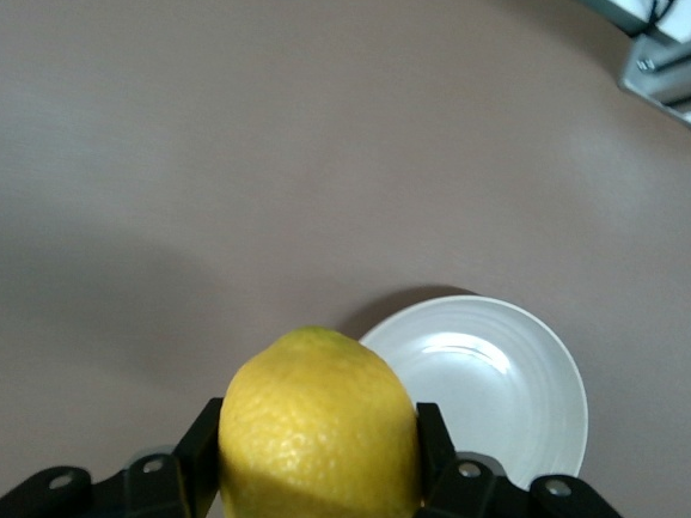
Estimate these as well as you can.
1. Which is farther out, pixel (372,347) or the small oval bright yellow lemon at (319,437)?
The farther one is pixel (372,347).
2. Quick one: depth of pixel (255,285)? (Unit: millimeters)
307 mm.
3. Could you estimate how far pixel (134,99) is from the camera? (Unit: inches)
Its depth is about 11.3 in.
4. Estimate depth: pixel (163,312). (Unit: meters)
I'd say 0.298 m.
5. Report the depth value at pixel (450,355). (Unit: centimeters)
Pixel (450,355) sits about 32.3 cm away.
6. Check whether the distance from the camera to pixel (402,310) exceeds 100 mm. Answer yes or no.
Yes.
